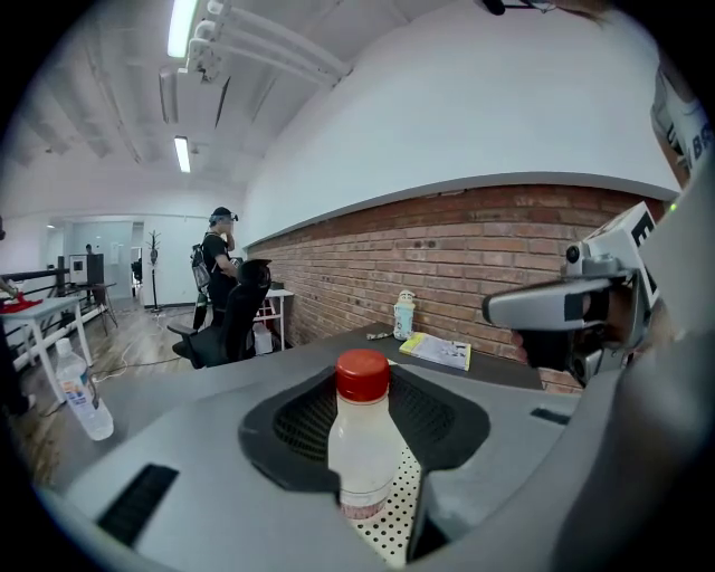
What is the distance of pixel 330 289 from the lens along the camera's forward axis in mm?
1305

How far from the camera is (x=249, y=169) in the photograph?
114.64 inches

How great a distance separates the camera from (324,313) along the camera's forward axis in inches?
53.93

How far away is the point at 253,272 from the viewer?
0.982 metres

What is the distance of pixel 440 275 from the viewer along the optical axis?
724mm

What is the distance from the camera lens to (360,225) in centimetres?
105.8

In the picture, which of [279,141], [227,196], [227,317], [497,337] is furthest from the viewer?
[227,196]

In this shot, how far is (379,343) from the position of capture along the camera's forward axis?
2.310 feet

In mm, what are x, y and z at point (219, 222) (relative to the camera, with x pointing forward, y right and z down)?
(1328, -1368, -603)

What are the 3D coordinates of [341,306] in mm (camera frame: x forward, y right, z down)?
(1215, -129, 164)

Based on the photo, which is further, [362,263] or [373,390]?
[362,263]

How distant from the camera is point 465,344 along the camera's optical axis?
0.638m

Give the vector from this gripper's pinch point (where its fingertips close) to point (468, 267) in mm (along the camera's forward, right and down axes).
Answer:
(528, 453, -123)

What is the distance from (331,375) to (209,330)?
1707mm

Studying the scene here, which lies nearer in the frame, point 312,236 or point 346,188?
point 346,188

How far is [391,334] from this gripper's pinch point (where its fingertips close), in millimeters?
727

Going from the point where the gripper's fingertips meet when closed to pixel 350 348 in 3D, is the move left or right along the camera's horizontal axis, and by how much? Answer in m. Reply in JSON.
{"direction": "left", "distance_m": 0.043}

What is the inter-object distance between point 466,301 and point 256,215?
10.536 feet

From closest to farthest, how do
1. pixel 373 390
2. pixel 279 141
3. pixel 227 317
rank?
1. pixel 373 390
2. pixel 227 317
3. pixel 279 141

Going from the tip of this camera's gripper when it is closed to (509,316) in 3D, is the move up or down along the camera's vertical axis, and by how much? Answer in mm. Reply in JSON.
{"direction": "up", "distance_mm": 28}

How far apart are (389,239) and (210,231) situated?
169.3cm

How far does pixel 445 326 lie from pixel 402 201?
2.189ft

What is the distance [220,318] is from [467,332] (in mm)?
1942

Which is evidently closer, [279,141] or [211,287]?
[211,287]

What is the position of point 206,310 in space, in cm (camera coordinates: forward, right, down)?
(134.9, -153.8, 26.1)

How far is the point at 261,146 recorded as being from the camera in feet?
7.408

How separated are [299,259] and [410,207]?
1.223m
